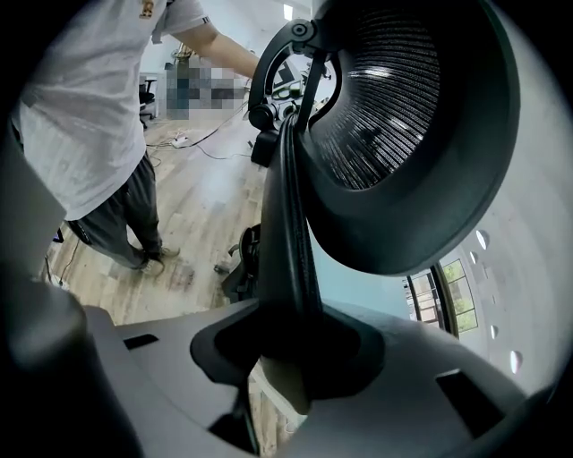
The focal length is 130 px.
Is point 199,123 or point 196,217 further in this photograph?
point 199,123

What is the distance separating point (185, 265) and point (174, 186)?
88.1 cm

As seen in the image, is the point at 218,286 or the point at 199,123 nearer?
the point at 218,286

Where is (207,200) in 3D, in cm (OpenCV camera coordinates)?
(-84.2, -30.4, 125.9)

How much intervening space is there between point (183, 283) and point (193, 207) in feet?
2.332

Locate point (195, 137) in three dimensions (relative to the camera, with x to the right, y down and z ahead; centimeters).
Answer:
(-147.2, -146.9, 163.8)

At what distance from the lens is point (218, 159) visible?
1.638 meters

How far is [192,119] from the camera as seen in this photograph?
6.008 ft

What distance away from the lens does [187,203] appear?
114.1 cm

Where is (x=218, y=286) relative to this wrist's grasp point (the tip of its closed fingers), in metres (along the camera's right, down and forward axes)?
(-0.535, 0.380, 0.817)

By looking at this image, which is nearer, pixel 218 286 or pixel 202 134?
pixel 218 286

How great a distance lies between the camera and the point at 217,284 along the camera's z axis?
36.52 inches

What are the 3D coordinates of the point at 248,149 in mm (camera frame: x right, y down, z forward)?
(-688, -1370, 2056)

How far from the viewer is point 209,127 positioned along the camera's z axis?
1.932m

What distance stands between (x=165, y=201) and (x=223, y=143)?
4.642 feet

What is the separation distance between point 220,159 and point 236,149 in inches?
17.12

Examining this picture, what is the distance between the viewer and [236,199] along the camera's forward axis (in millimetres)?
1440

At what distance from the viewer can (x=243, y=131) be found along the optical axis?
231.5 centimetres

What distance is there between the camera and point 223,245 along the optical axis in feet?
3.657

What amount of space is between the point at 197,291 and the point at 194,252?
1.019 ft

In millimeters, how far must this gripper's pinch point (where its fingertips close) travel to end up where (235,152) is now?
2327

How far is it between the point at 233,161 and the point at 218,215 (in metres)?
0.988

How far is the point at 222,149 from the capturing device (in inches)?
69.85

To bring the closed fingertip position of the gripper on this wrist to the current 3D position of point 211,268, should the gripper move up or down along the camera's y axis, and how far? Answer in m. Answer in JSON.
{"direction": "down", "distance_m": 0.255}
